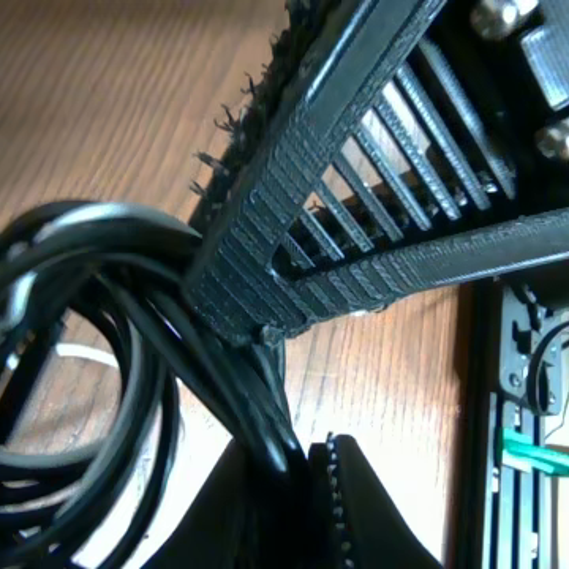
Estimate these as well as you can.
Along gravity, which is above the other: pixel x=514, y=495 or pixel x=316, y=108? Pixel x=316, y=108.
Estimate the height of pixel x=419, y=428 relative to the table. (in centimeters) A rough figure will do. 0 cm.
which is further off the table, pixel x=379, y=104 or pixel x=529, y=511 Pixel x=379, y=104.
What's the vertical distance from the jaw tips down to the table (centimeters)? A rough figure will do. 15 cm.
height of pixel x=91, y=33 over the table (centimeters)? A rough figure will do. 0 cm.
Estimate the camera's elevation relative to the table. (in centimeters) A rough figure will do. 23 cm.
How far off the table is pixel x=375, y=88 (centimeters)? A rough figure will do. 19 cm.
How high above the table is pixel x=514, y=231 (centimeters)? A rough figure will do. 19 cm.
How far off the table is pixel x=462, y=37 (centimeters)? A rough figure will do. 20 cm.
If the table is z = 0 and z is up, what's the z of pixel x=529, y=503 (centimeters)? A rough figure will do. 2 cm.
